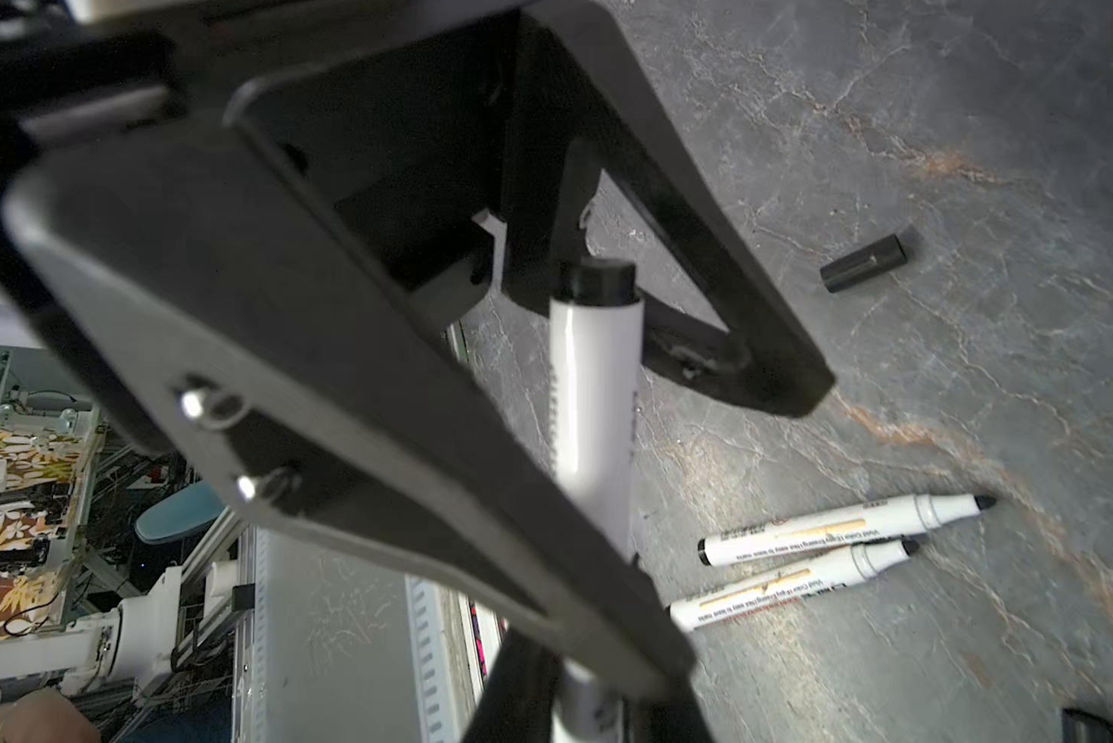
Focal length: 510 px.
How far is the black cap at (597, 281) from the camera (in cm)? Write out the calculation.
True size: about 1.1 cm
Edge pixels: (556, 279), (634, 283)
Size in the image = sqrt((634 - 556)^2 + (283 - 279)^2) = 78 px
Distance from the camera = focal length * true size / size in the image = 510 * 1.1 / 78 = 7.2 cm
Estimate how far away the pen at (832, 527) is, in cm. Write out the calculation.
True size: about 12.6 cm
Edge pixels: (697, 550), (996, 500)
Size in the image = sqrt((996 - 697)^2 + (550 - 500)^2) = 303 px
Distance from the camera = focal length * true size / size in the image = 510 * 12.6 / 303 = 21.2 cm
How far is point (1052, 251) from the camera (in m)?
0.197
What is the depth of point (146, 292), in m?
0.050
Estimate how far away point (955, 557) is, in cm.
19.9
